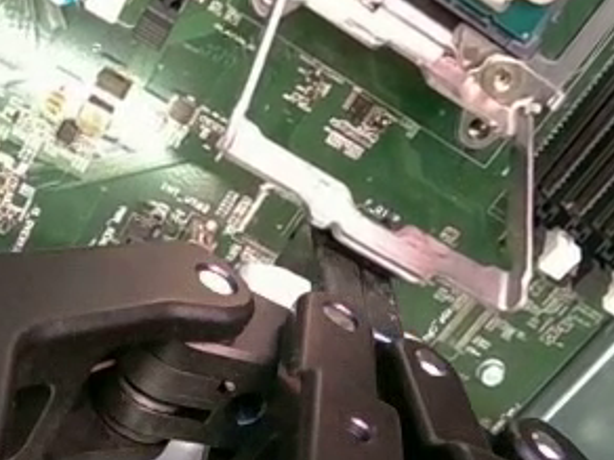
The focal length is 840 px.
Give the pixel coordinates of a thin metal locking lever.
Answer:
(524,179)

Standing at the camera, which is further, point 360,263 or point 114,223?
point 114,223

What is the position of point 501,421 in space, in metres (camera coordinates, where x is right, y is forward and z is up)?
(0.055, 0.236, -0.054)

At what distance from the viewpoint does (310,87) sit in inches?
7.61

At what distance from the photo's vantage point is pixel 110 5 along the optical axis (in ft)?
0.546

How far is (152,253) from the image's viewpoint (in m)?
0.114

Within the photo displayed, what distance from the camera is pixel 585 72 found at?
0.193 metres

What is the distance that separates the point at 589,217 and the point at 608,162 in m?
0.013

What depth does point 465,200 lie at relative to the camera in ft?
0.679

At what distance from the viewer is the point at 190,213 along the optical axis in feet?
0.671

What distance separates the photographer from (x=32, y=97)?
0.191m

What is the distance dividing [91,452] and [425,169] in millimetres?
119

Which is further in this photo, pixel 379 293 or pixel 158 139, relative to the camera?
pixel 158 139

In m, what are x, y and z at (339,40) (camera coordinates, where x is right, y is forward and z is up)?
(0.007, 0.189, 0.041)

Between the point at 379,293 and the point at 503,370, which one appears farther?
the point at 503,370

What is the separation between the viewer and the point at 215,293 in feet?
0.371

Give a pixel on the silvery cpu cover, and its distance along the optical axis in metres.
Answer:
(406,22), 0.183 metres
